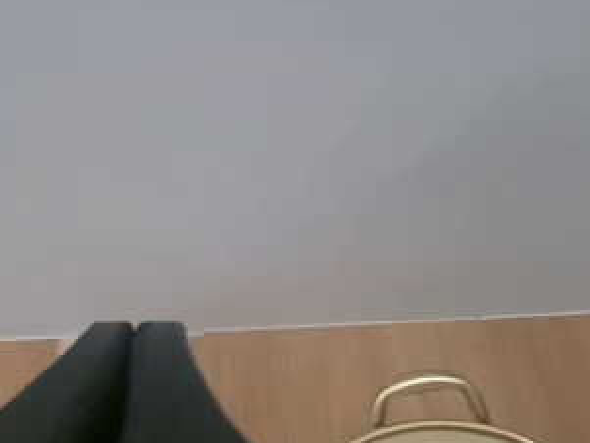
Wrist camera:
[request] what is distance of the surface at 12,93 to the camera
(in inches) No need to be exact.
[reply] Around 14 in.
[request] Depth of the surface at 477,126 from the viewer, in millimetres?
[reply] Around 389 mm.
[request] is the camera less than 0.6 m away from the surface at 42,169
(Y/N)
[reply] Y.
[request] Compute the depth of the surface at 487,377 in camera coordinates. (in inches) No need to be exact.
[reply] Around 19 in.
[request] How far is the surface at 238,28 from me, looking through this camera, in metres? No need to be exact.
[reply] Around 0.34 m.
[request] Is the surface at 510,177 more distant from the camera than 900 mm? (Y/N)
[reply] N.
